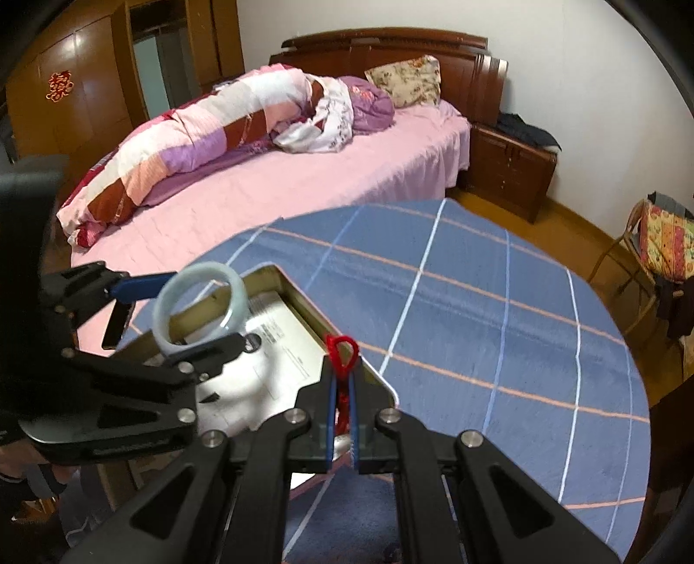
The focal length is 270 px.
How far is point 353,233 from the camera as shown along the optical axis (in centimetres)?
28.2

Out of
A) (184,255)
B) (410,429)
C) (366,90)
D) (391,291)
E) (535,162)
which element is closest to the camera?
(410,429)

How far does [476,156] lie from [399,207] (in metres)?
1.393

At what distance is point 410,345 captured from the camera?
20.4 centimetres

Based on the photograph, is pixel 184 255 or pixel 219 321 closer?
pixel 219 321

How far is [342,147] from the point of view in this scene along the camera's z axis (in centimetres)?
84.7

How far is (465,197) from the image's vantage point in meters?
1.415

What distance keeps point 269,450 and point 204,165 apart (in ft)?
3.106

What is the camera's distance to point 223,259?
0.886 feet

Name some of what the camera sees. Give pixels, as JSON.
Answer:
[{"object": "red knotted cord", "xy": [343, 347]}]

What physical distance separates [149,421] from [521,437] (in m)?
0.232

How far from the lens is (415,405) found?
175mm

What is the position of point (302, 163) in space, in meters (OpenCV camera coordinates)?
(-0.114, -0.422, 0.766)

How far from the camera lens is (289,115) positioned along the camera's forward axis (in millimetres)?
808

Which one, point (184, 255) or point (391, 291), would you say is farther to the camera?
point (184, 255)

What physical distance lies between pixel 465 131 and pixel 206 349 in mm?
1550

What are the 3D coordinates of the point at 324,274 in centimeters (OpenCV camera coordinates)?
(-1.3, -2.1, 25.3)

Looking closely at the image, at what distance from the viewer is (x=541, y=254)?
25.3cm
